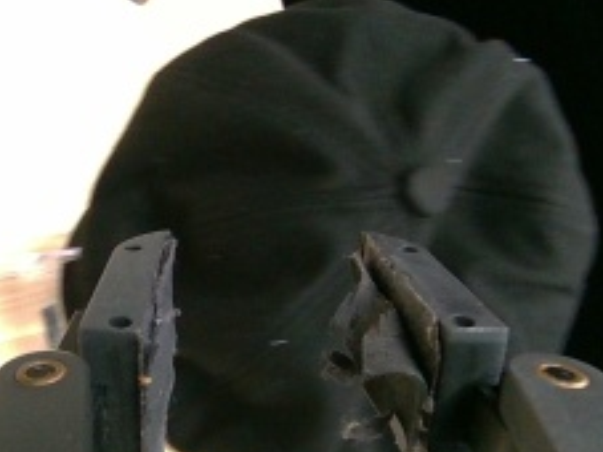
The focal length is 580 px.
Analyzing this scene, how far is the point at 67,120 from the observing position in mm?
392

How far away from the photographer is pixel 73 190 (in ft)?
1.254

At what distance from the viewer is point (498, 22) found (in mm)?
1177

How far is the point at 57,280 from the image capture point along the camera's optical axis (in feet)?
1.150

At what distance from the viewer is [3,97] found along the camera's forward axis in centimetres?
35.2

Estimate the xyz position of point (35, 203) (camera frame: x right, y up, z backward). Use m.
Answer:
(-0.171, 0.015, -0.353)

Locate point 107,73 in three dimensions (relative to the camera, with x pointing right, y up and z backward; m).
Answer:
(-0.151, 0.119, -0.437)

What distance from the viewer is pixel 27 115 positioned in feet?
1.196

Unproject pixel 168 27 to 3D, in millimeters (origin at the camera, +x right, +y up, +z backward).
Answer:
(-121, 178, -516)

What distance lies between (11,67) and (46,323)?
17.1 centimetres

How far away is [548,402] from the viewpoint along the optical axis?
0.069 m

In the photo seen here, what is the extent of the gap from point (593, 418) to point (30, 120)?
37.7 centimetres

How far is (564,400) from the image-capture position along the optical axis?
6.9 centimetres

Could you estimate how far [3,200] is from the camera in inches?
13.15

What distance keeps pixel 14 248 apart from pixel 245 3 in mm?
416

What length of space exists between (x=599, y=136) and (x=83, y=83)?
0.977 metres
